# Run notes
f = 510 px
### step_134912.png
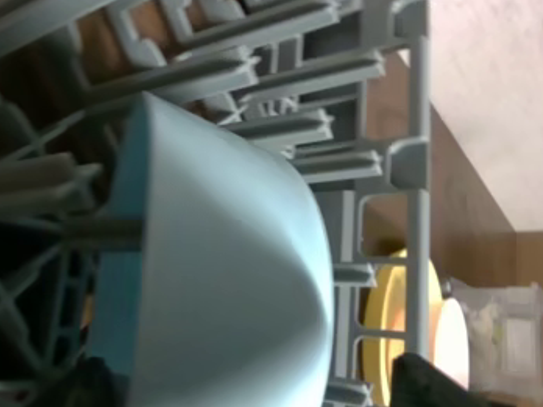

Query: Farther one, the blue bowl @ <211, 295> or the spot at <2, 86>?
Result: The spot at <2, 86>
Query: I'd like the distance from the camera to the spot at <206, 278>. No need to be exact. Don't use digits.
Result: Ninety-seven millimetres
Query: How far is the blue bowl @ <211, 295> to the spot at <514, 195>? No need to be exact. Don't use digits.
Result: Nine hundred sixty-nine millimetres
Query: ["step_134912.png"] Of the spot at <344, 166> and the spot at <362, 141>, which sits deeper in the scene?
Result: The spot at <362, 141>
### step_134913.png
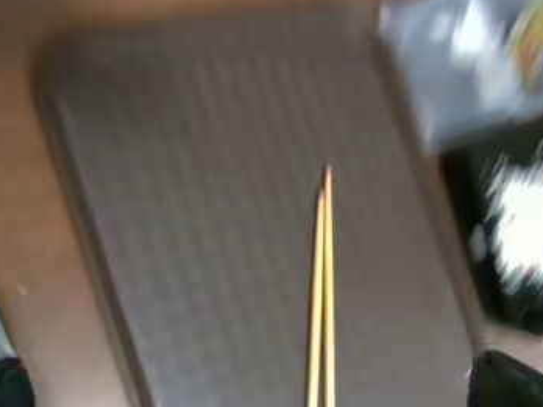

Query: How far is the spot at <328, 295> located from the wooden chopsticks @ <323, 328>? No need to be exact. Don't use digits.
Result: Twenty-six millimetres
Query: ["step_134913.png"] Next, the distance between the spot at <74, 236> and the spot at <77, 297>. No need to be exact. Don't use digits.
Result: Forty millimetres
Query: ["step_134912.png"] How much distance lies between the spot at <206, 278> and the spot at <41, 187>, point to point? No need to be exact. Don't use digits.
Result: Fifty-six millimetres
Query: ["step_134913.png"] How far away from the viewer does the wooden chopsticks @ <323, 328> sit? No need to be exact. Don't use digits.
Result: Four hundred one millimetres
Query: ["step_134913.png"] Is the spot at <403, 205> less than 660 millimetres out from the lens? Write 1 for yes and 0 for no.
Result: 1
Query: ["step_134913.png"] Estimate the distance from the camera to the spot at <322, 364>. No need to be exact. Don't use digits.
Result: Three hundred ninety-six millimetres
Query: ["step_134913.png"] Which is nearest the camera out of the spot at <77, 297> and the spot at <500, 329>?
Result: The spot at <77, 297>
